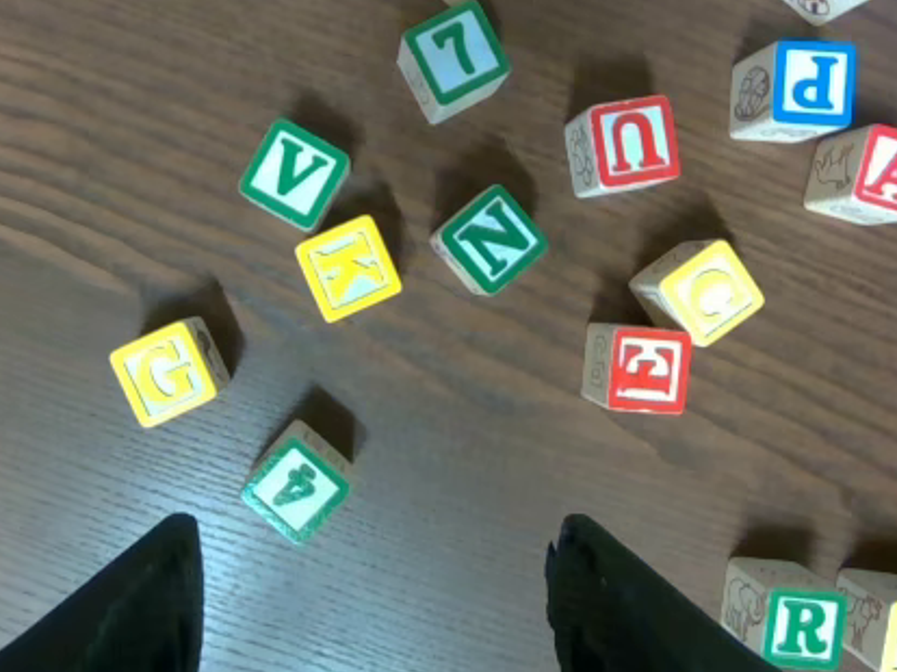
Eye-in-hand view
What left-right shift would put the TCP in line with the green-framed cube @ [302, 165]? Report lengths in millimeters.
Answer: 24 mm to the left
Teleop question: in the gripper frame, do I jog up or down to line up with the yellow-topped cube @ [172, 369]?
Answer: down
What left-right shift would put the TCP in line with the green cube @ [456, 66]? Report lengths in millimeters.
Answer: 30 mm to the right
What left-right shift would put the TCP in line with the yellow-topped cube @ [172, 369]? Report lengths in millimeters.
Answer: 70 mm to the left
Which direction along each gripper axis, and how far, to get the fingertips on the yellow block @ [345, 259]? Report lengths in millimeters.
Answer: 9 mm to the left; 23 mm down; 161 mm forward
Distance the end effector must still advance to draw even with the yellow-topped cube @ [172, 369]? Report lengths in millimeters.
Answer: 143 mm
